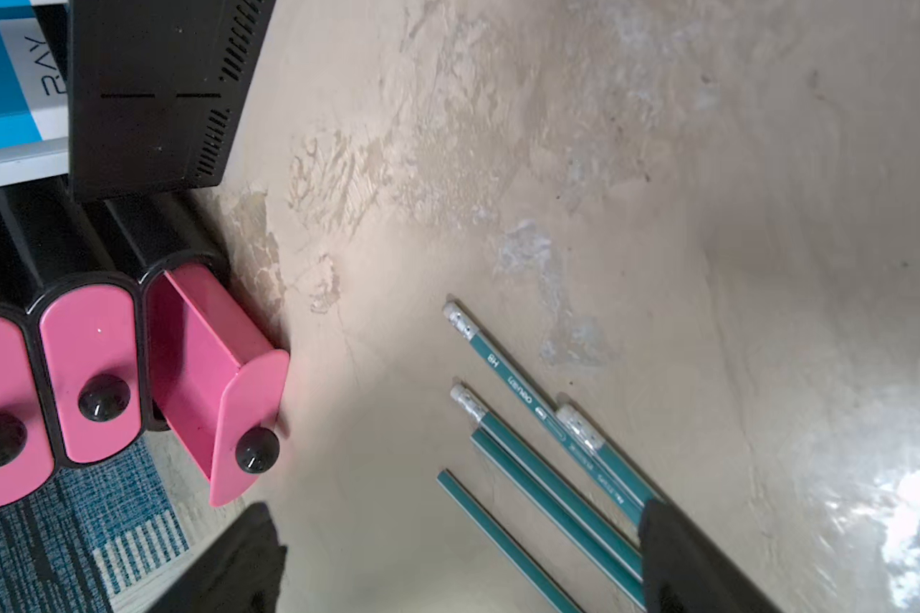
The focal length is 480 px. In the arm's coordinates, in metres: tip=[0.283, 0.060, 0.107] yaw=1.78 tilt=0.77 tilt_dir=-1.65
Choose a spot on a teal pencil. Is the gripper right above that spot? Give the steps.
Teal pencil: pixel (554, 594)
Spot straight below the gripper: (653, 366)
Error right in the image ≈ -0.032 m
Error up in the image ≈ -0.117 m
Image right, in the arm's axes = (cos(yaw), sin(yaw)) = (cos(1.78), sin(1.78)) = (-0.208, 0.978)
Image up, in the arm's axes = (-sin(yaw), cos(yaw)) = (-0.978, -0.208)
Move = error right × image right + error up × image up = -0.032 × (-0.208, 0.978) + (-0.117) × (-0.978, -0.208) = (0.121, -0.007) m
New position = tip + move = (0.283, 0.060) + (0.121, -0.007) = (0.404, 0.053) m
Distance to move = √(0.121² + (-0.007)²) = 0.121 m
Lined up (within 0.02 m)? 0.121 ≥ 0.02, so no
